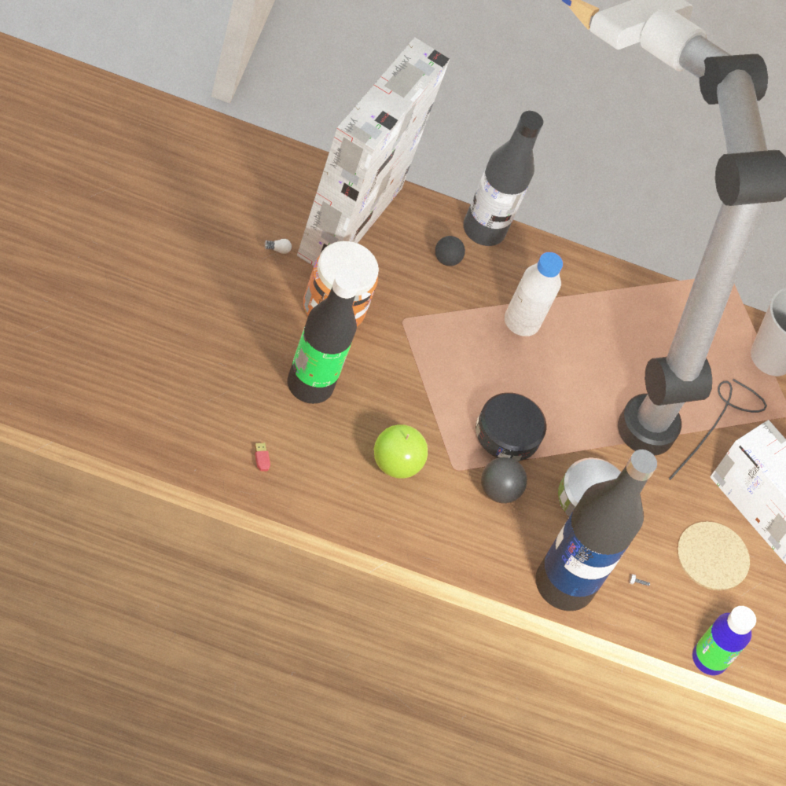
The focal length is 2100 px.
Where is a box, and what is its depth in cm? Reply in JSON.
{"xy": [373, 150], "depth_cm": 249.0}
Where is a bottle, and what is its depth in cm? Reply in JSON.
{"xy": [595, 537], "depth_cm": 238.1}
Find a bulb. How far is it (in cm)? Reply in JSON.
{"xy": [278, 245], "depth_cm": 269.9}
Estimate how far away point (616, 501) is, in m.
2.347
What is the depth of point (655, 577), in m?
2.582
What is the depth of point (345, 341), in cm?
249.4
